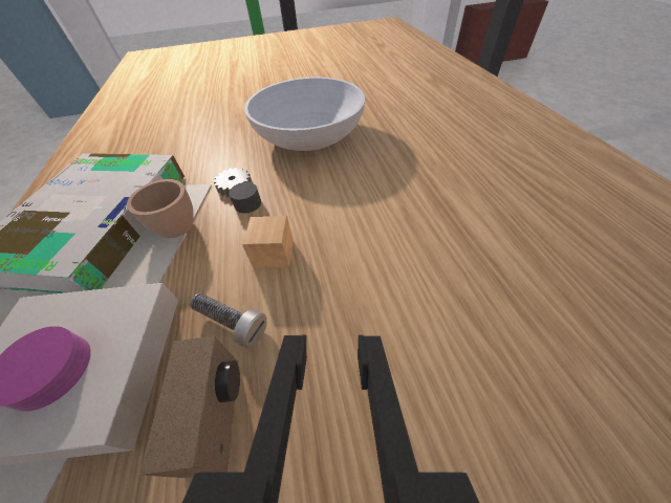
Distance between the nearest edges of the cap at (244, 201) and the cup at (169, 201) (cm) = 4.2 centimetres
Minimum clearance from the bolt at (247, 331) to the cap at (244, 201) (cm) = 12.6 centimetres
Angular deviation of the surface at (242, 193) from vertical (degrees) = 89°
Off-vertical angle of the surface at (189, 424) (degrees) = 90°
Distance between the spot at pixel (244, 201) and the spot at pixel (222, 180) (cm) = 6.6 centimetres
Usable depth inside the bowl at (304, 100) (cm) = 5.6 centimetres
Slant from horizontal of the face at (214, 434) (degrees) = 90°
